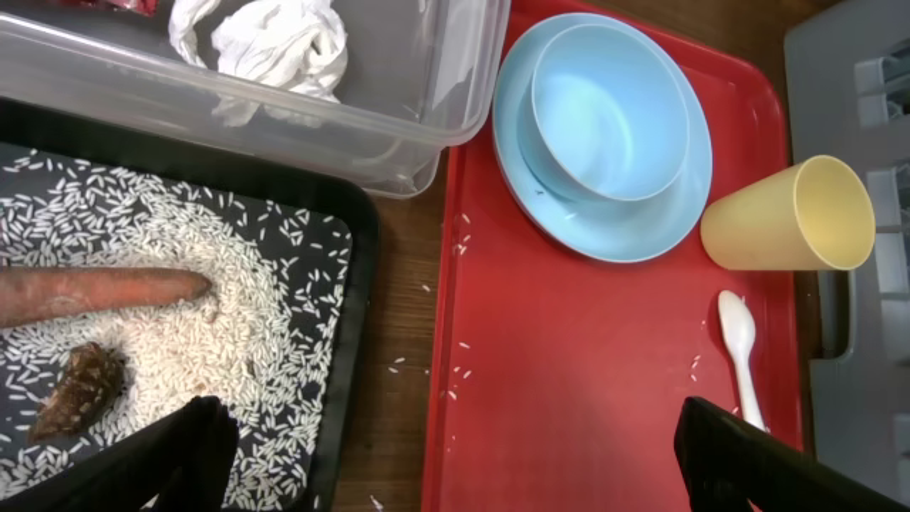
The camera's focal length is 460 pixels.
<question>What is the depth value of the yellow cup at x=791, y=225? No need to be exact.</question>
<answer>I'd say 29 cm.</answer>
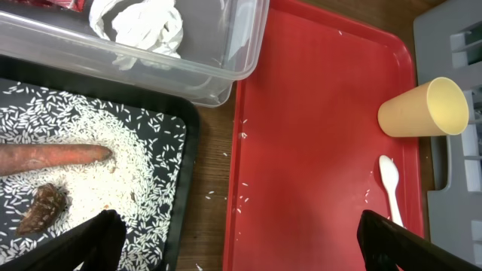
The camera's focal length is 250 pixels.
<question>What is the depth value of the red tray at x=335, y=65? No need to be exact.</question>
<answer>I'd say 36 cm.</answer>
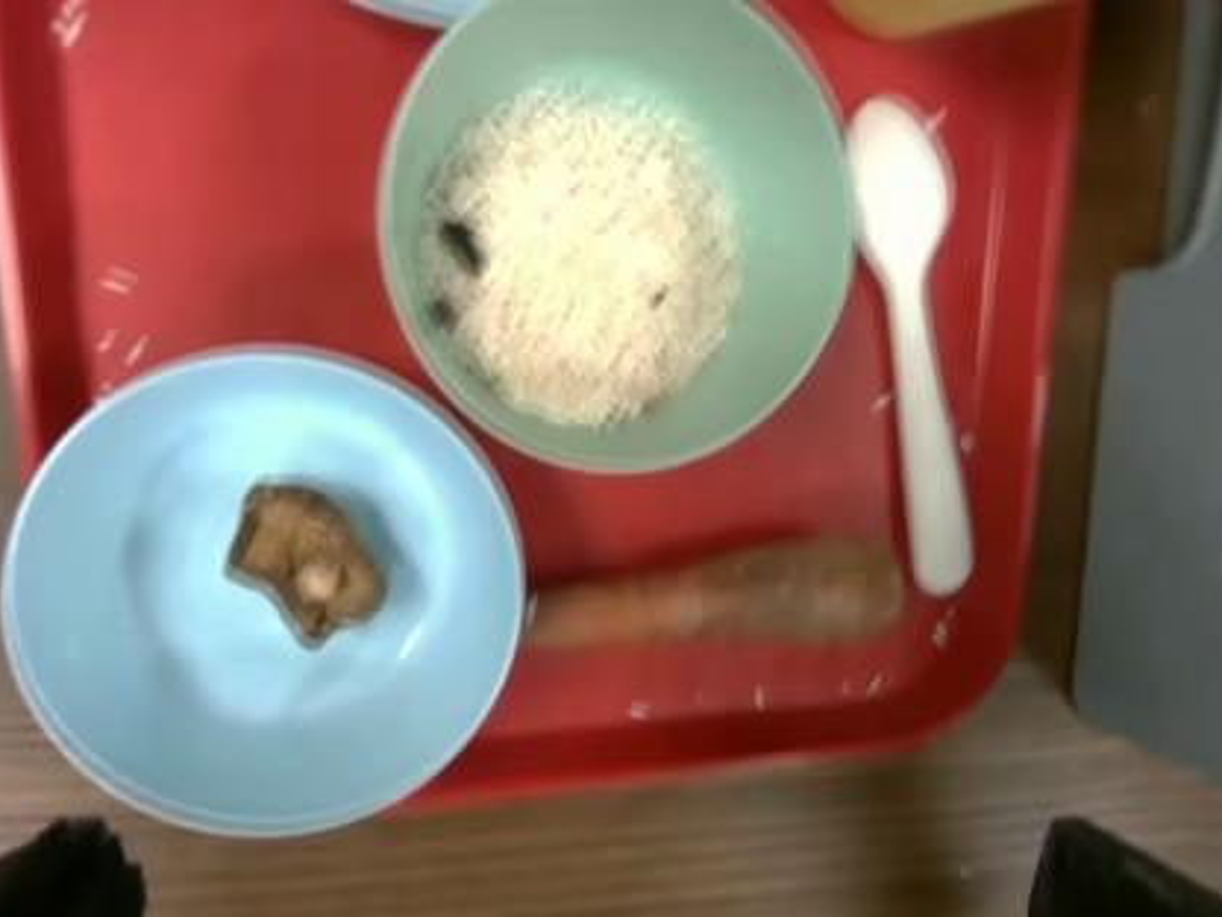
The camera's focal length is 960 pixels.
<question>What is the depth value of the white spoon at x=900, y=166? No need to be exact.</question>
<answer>I'd say 29 cm.</answer>
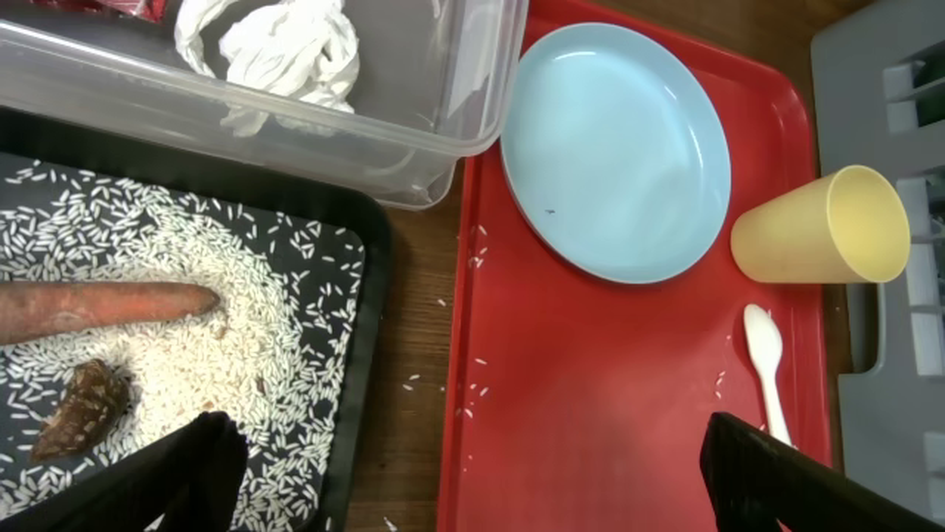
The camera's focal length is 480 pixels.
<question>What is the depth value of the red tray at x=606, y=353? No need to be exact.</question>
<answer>I'd say 32 cm.</answer>
